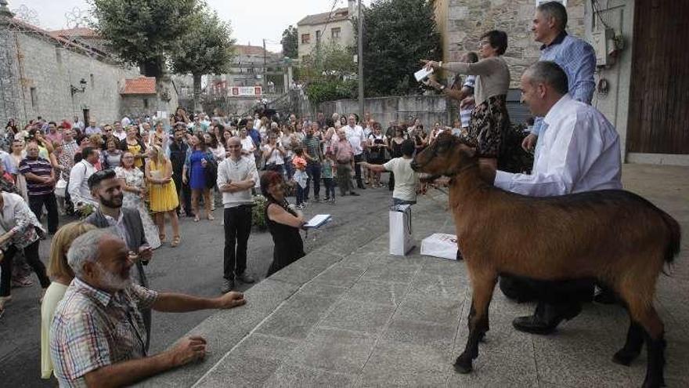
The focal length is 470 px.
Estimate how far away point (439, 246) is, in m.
5.105
